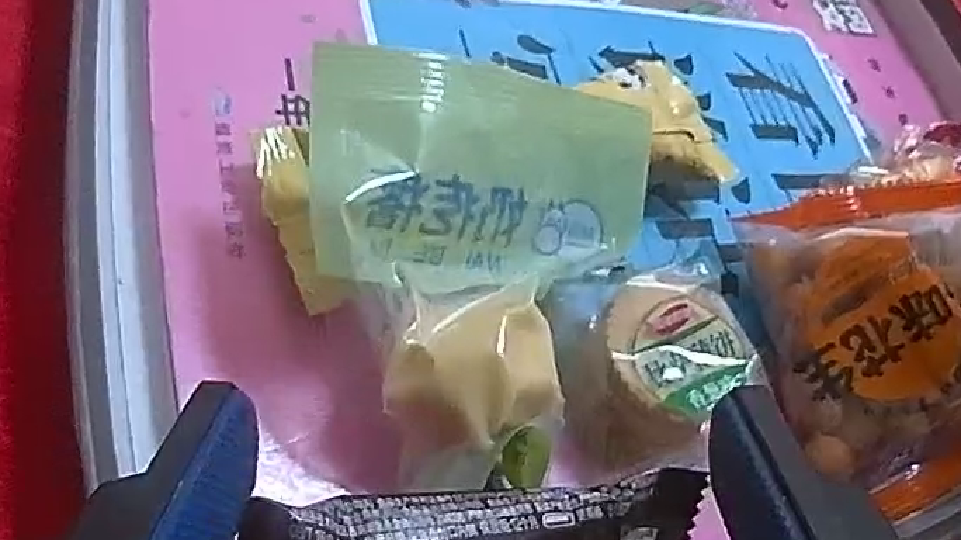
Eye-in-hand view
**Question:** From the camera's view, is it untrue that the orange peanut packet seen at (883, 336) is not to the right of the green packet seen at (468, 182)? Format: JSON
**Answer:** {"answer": "yes"}

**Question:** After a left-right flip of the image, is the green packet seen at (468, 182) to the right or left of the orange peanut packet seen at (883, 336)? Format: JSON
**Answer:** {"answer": "right"}

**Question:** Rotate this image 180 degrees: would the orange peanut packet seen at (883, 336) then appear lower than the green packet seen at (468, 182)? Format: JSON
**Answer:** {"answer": "no"}

